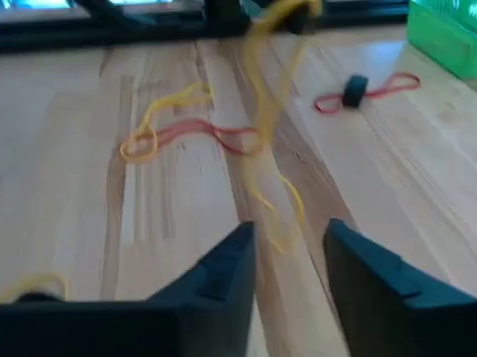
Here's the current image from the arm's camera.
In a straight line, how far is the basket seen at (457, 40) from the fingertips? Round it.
The Euclidean distance from the gripper fingertips to the basket is 0.40 m.
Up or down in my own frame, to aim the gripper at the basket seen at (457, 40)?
In the gripper frame, the vertical direction toward the basket seen at (457, 40) is up.
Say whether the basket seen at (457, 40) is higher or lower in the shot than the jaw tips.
In the shot, the basket seen at (457, 40) appears higher than the jaw tips.
